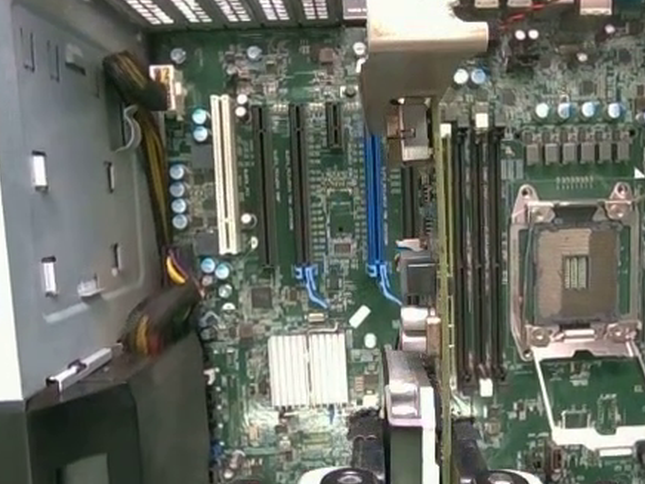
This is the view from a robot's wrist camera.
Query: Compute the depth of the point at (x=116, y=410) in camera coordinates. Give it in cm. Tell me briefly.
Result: Roughly 22.4 centimetres.
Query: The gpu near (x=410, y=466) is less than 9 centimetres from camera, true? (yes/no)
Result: No.
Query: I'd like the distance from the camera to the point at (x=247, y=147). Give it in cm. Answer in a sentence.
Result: The camera is 33.5 centimetres from the point at (x=247, y=147).
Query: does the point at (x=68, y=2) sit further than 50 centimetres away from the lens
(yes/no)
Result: No.
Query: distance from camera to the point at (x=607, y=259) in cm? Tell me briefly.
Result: Close to 32.5 centimetres.
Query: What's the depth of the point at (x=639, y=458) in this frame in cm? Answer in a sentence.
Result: The point at (x=639, y=458) sits about 33.1 centimetres away.
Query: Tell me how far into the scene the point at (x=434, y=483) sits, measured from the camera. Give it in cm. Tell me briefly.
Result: Estimated at 12.8 centimetres.
